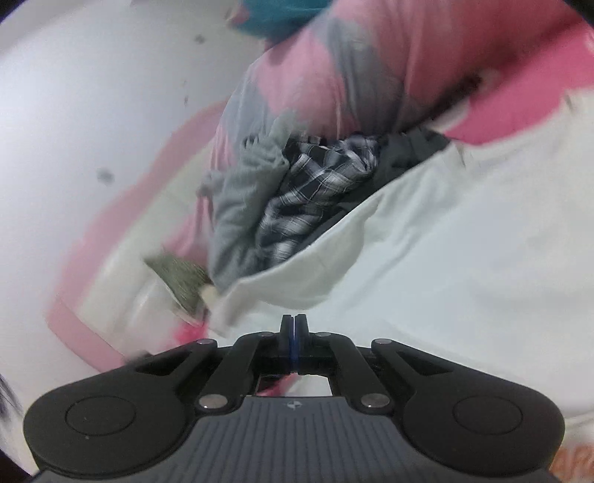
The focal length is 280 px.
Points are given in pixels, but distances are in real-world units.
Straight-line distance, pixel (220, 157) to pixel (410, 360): 55.6 cm.
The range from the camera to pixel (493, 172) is 21.5 cm.
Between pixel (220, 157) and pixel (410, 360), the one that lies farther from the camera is pixel (220, 157).
